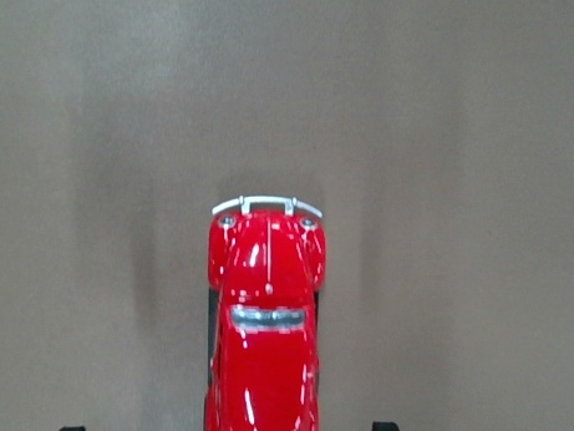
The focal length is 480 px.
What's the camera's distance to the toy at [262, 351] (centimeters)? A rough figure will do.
Approximately 16 cm
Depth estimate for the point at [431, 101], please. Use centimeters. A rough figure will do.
Approximately 20 cm
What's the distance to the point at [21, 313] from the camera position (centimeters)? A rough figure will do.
Approximately 18 cm
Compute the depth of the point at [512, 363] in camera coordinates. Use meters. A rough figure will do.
Approximately 0.21 m
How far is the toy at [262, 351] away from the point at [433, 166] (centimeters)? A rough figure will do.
Approximately 10 cm
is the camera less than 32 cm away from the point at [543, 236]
Yes
